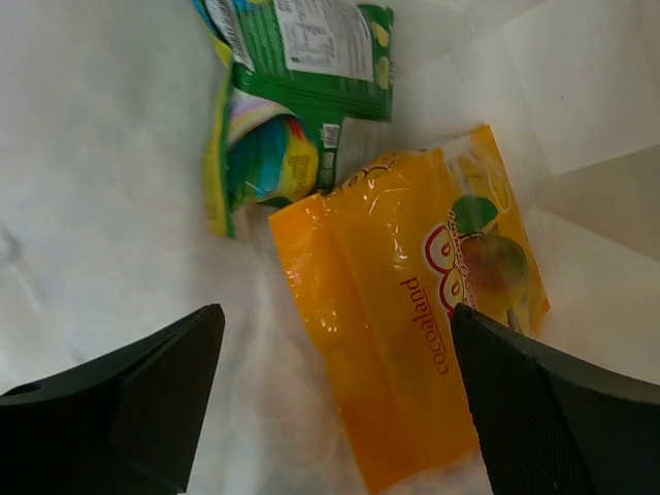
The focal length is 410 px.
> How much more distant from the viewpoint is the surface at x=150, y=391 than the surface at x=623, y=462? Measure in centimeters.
3.0 cm
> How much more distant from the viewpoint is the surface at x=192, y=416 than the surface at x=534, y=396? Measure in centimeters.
3.2 cm
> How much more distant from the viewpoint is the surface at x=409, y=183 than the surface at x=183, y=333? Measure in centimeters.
6.2 cm
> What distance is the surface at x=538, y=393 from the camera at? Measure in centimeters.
8.3 cm
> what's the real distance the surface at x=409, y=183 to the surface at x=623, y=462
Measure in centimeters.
12.8 cm
